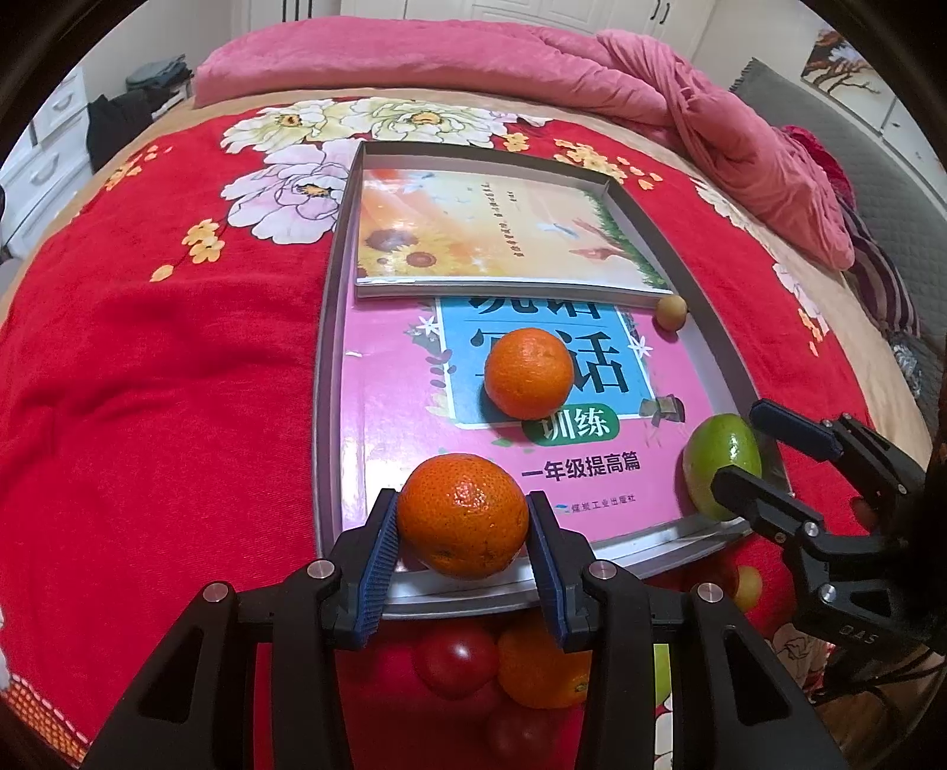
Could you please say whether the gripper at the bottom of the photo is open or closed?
It is closed around an orange fruit.

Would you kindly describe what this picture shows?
A gripper holds an orange fruit over a grey tray of books and fruit on a bed with a red floral cover, while a second gripper reaches in from the right beside a green fruit.

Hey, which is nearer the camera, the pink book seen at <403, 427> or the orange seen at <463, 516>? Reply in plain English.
That's the orange.

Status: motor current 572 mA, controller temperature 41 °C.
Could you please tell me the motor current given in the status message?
572 mA

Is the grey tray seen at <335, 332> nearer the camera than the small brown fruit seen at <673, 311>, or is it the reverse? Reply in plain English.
The grey tray is in front.

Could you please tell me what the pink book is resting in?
The pink book is resting in a shallow grey tray.

